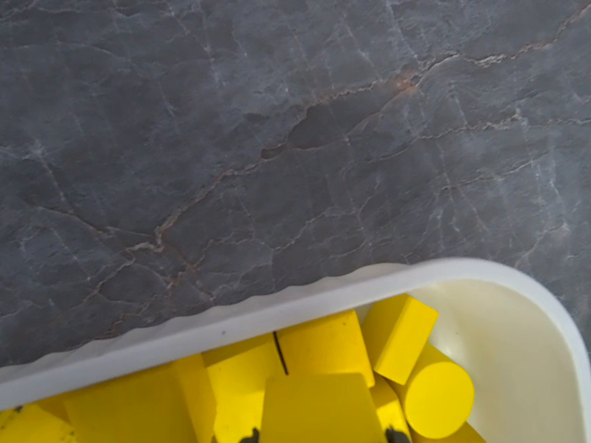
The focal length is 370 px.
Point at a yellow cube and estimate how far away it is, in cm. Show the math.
Location: (322, 345)
Edges: (286, 368), (365, 347)
Size in the image = √((365 − 286)² + (368 − 347)²) = 82 px
Actual size ≈ 3.0 cm
Distance = focal length × actual size ÷ size in the image = 370 × 3.0 ÷ 82 = 13.5 cm
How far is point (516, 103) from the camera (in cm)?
17.5
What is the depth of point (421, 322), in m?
0.141
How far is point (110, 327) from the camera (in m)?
0.152
